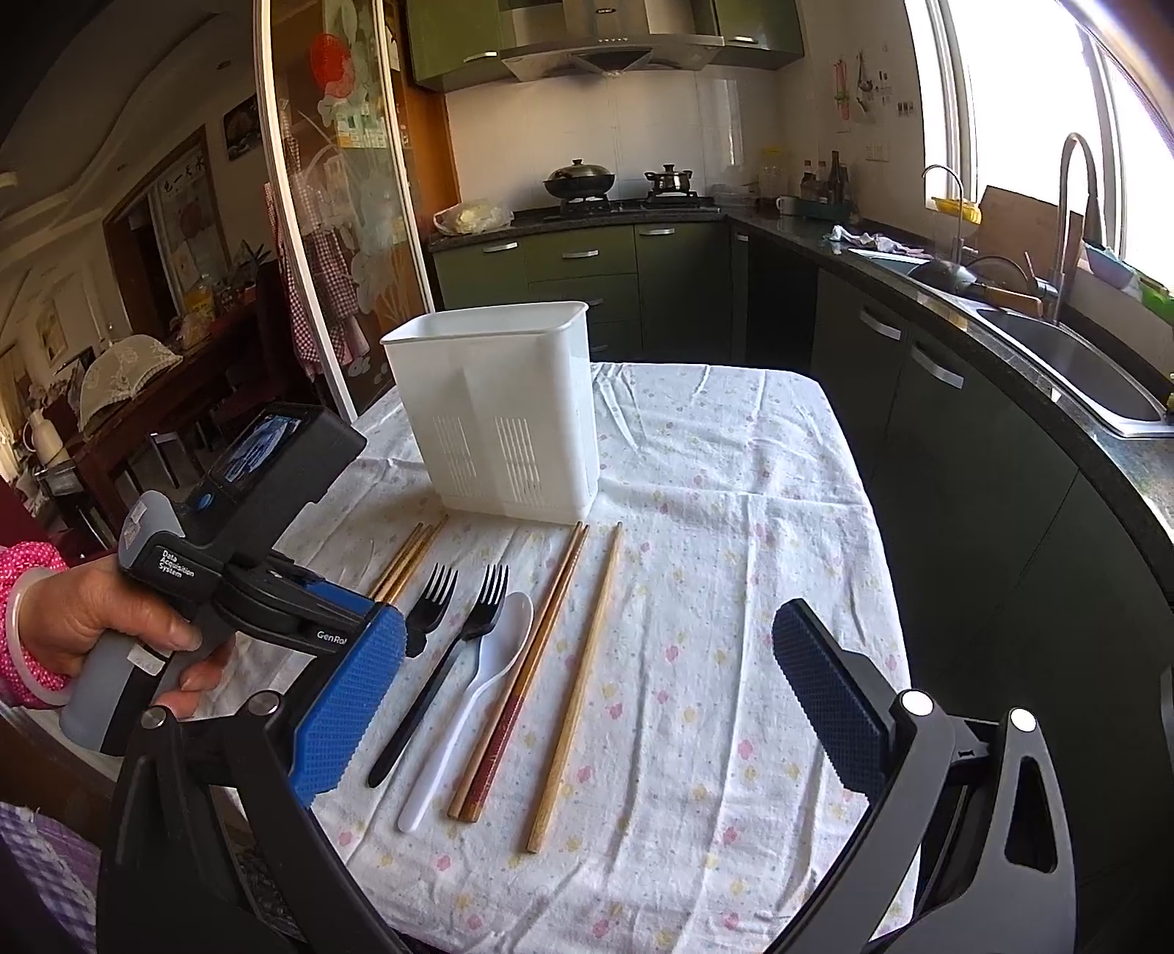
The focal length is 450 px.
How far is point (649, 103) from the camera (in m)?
1.649
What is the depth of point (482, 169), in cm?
190.6
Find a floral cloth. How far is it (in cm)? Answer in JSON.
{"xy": [703, 813], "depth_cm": 17.4}
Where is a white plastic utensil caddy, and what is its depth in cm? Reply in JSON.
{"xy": [495, 385], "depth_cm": 28.0}
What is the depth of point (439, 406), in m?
0.306
